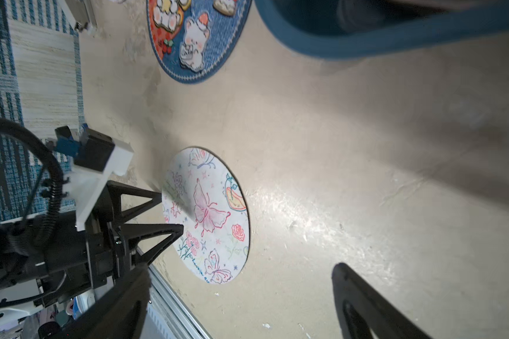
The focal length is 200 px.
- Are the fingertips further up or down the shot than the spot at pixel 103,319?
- Up
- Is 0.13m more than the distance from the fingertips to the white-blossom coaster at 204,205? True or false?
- False
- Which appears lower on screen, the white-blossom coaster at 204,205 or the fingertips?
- The fingertips
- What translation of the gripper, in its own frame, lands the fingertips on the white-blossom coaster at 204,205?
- Left by 0.051m, down by 0.076m, forward by 0.154m
